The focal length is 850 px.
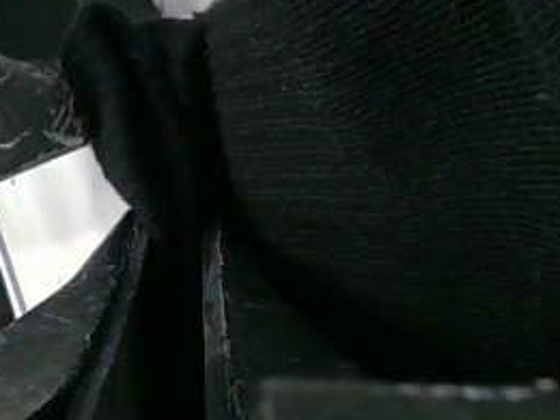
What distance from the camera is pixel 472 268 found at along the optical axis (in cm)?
9.3

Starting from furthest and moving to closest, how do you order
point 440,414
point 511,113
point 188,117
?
point 188,117
point 511,113
point 440,414

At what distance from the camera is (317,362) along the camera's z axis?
0.083m

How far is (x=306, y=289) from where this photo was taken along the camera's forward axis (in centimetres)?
12.1

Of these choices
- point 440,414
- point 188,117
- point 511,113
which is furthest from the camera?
point 188,117

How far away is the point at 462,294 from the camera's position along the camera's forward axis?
96 mm

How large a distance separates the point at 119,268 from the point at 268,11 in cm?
3.9

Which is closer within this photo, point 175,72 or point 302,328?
point 302,328

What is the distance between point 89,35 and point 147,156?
0.022m

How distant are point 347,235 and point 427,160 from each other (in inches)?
0.78

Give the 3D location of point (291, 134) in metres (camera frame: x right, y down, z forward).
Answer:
(0.001, -0.010, 0.112)

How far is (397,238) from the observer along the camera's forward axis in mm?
101

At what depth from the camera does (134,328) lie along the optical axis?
91 mm

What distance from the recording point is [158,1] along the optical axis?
162 millimetres

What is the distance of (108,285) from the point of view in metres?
0.104

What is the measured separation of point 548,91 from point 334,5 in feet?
0.103

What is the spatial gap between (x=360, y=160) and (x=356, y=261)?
15mm

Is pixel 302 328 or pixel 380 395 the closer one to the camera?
pixel 380 395

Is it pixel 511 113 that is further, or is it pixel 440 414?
pixel 511 113

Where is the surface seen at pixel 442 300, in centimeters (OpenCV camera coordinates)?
(1.8, 1.0, 10.0)

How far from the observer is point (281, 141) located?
114mm

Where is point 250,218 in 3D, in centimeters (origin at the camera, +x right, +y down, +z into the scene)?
(-0.4, 0.1, 12.7)
